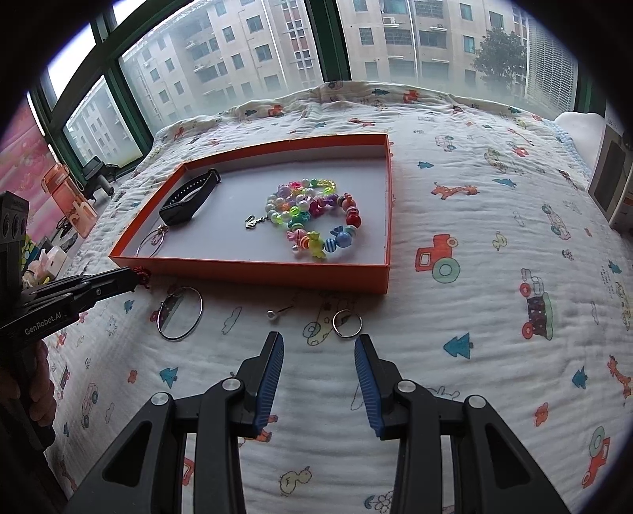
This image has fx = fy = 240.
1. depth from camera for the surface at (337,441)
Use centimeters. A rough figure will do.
10
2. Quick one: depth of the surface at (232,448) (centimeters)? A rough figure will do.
5
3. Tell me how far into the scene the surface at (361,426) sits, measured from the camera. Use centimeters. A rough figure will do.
11
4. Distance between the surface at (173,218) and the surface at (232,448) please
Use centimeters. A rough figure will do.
27
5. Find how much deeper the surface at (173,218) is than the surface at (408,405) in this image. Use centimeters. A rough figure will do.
18
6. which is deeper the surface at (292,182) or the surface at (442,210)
surface at (292,182)
